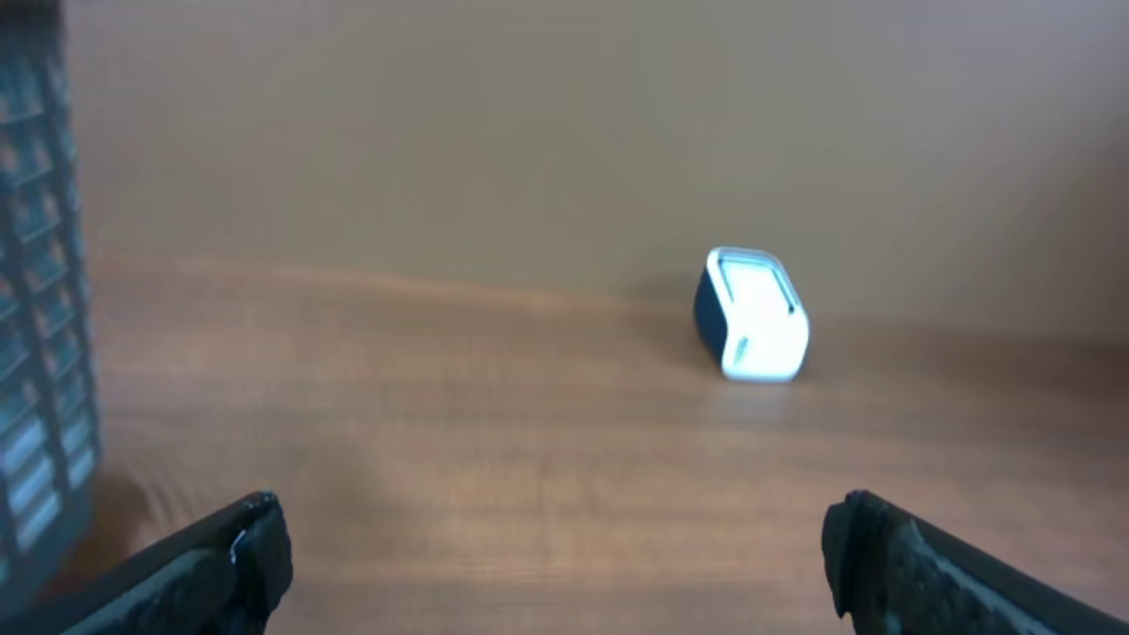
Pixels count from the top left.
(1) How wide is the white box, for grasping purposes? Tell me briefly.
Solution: Maybe 11.0 cm.
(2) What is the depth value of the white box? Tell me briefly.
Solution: Estimated at 55.4 cm.
